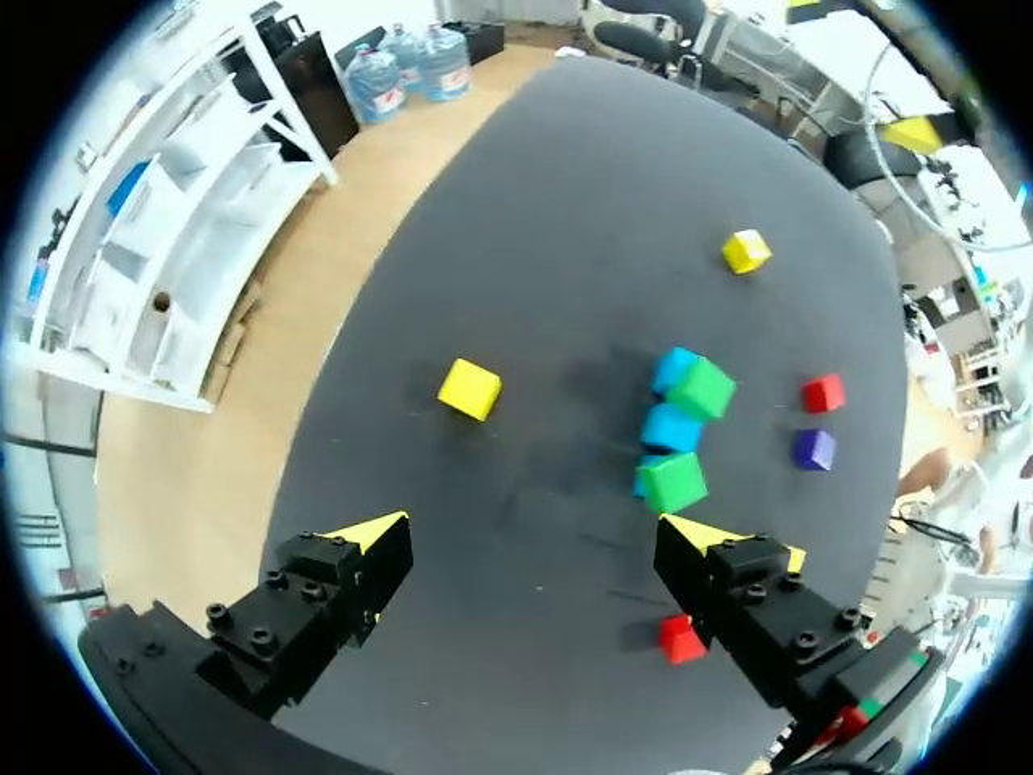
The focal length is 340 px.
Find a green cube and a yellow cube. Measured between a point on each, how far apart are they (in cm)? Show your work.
Green cube: at (672, 483), depth ≈ 18.3 cm
Yellow cube: at (472, 388), depth ≈ 21.8 cm
Gap in the image plane ≈ 13.3 cm
Depth gap = 21.8 - 18.3 = 3.5 cm
Total distance = √(gap in the image plane² + depth gap²) = √(13.3² + 3.5²) = 13.8 cm
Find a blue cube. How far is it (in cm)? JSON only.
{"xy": [812, 444], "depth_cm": 22.3}
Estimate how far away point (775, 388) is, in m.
0.256
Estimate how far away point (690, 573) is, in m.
0.076
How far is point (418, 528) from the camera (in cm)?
22.9
